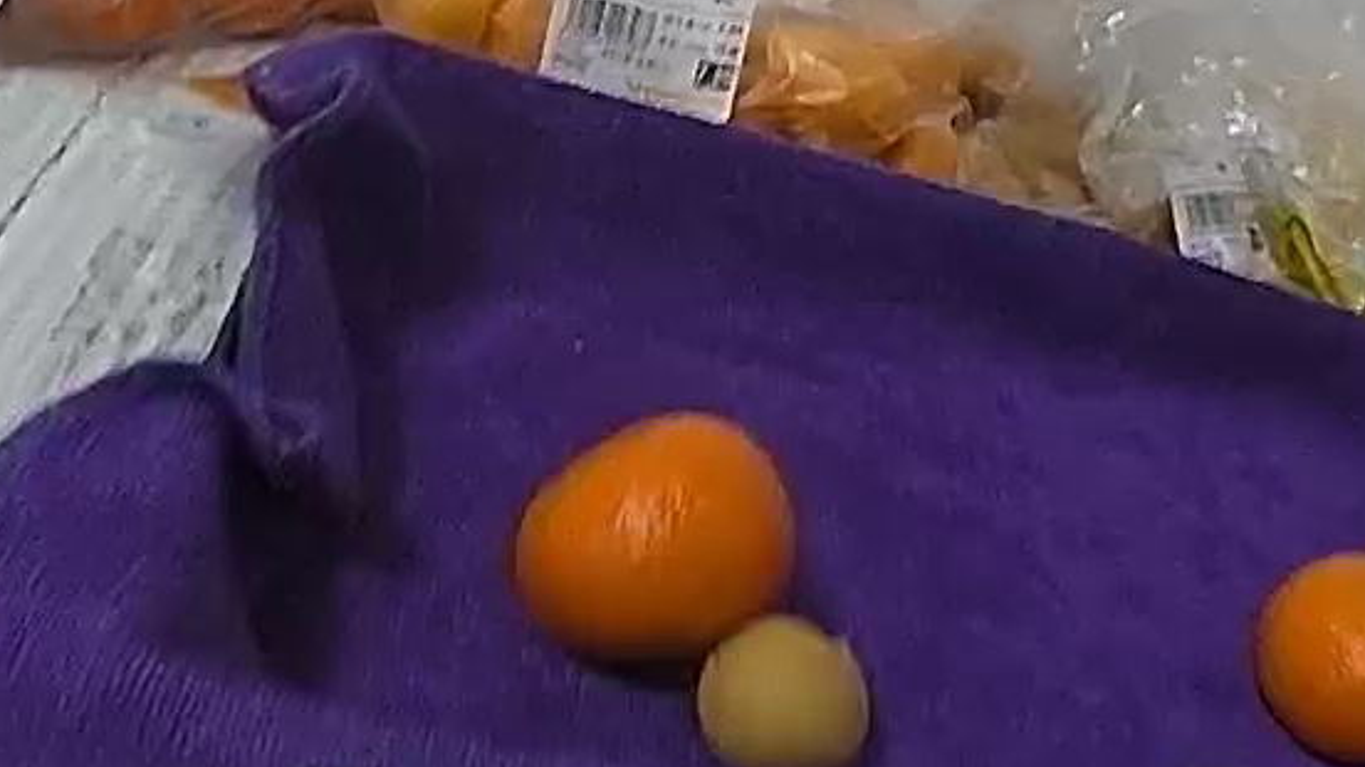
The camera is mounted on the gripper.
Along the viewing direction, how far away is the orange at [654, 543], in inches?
8.7 in
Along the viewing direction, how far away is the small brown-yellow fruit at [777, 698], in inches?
8.7 in
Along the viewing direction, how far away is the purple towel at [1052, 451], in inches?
13.5 in
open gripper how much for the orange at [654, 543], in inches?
1.7 in
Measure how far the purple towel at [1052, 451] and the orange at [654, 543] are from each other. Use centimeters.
14.5 cm
